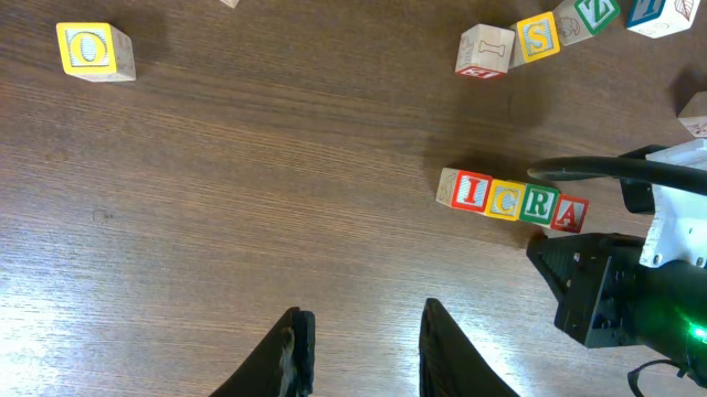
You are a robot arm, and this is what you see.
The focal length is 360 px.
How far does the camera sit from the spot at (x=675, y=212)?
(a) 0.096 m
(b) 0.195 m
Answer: b
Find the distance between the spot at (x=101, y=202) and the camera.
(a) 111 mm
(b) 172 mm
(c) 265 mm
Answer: c
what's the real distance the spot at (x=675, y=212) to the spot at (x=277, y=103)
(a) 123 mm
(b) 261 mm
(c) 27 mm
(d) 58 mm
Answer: b
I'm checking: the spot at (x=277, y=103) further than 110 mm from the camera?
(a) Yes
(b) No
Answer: a
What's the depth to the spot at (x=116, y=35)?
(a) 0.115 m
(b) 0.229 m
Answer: b
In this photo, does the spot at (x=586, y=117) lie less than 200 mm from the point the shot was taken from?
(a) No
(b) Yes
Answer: a
